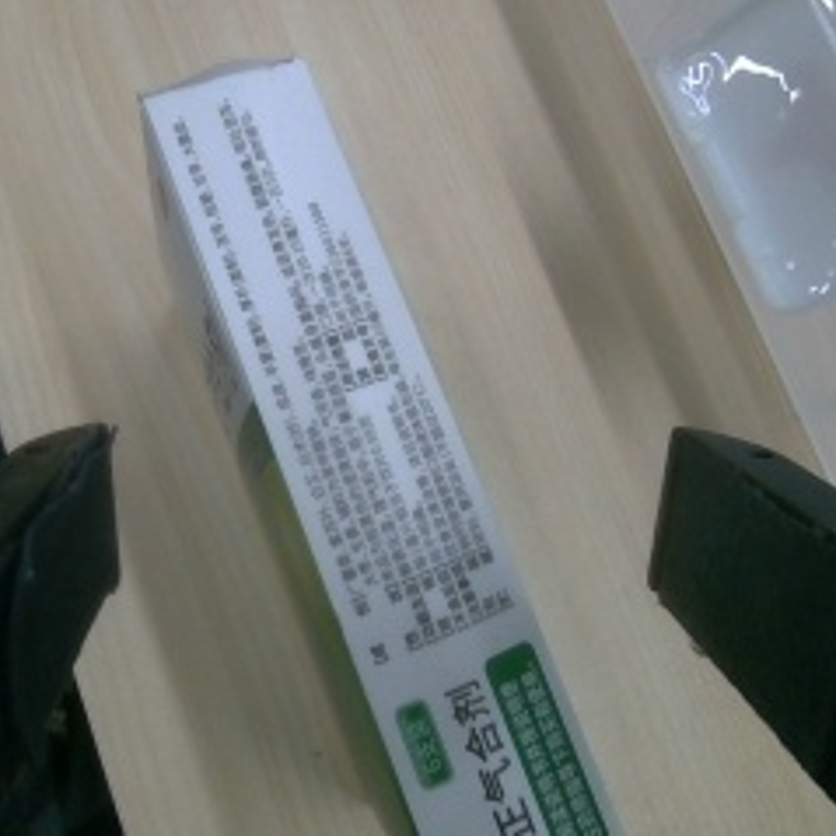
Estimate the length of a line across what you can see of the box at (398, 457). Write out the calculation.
Actual size ≈ 2.7 cm
Endpoints: (293, 501), (461, 431)
Size in pixels = √((461 − 293)² + (501 − 431)²) = 182 px
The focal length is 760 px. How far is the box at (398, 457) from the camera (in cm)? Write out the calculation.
Depth = focal length × actual size / size in pixels = 760 × 2.7 / 182 = 11.3 cm
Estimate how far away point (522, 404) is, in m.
0.214
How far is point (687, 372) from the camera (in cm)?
22.3
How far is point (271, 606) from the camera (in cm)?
19.6
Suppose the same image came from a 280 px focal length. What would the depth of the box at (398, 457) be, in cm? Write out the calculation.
Depth = focal length × actual size / size in pixels = 280 × 2.7 / 182 = 4.2 cm
